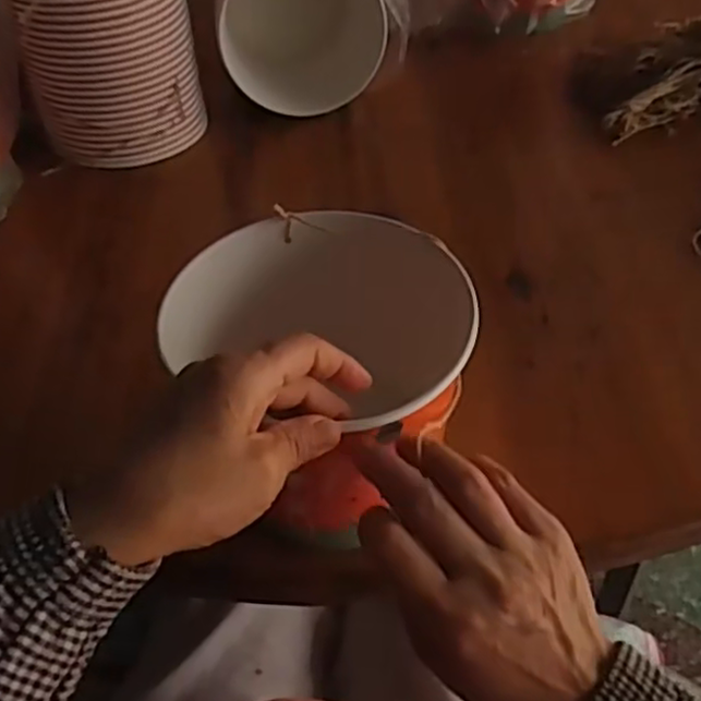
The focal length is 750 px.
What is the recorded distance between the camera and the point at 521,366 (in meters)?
0.53

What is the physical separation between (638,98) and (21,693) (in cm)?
70.8

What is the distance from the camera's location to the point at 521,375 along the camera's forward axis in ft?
1.73

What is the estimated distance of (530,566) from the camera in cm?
30.2

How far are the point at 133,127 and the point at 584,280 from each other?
44.0cm

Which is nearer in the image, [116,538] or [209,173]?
[116,538]

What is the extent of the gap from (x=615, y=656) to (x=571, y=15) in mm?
808

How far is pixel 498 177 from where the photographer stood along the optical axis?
69.9cm

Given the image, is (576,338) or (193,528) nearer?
(193,528)

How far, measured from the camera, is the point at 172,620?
587 mm

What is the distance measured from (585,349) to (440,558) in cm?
29.2

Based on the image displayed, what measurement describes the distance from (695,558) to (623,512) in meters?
0.89

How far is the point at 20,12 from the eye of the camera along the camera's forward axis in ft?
2.08

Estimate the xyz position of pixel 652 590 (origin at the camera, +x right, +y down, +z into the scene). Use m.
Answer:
(0.483, 0.383, 1.205)

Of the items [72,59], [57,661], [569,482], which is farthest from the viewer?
[72,59]

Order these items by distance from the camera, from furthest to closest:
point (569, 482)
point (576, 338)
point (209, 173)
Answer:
point (209, 173), point (576, 338), point (569, 482)

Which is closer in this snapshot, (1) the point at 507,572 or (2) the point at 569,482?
(1) the point at 507,572

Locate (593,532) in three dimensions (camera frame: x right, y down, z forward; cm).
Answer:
(14.7, 11.0, 45.6)

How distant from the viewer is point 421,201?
2.246ft

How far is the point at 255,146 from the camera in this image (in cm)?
78.1

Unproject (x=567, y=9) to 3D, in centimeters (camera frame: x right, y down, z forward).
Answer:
(26.3, -41.4, 89.9)

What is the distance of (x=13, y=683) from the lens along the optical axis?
0.25 m

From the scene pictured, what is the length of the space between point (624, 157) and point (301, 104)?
0.33m
